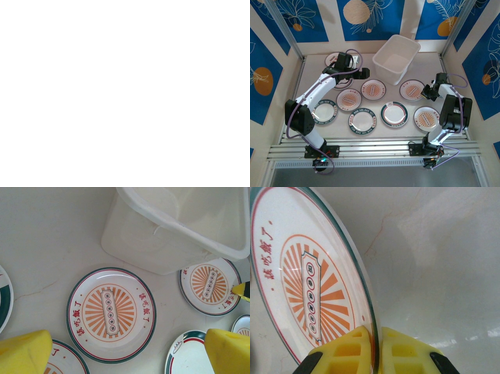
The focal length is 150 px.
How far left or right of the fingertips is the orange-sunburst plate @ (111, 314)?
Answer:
Left: 30 millimeters
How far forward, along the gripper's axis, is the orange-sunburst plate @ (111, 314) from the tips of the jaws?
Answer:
175 millimeters
